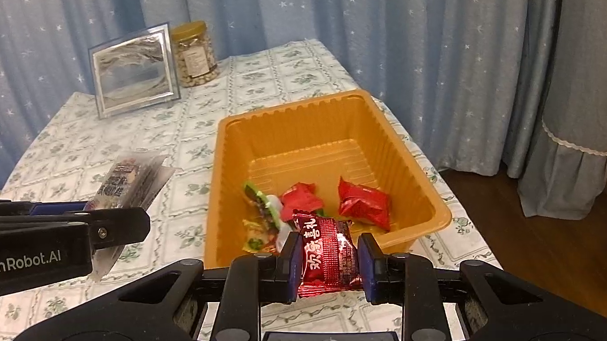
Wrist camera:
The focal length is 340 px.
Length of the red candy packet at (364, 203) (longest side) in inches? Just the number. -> 2.2
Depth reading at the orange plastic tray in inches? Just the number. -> 18.9
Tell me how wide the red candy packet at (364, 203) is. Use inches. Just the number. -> 1.4
